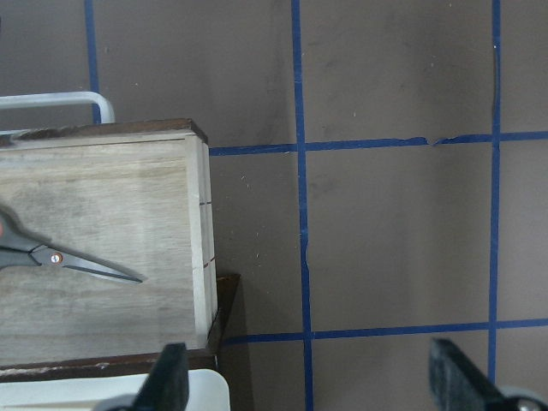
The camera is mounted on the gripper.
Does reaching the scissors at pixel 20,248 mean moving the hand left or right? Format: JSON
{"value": "left"}

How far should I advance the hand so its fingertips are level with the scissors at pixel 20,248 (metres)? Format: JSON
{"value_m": 0.200}

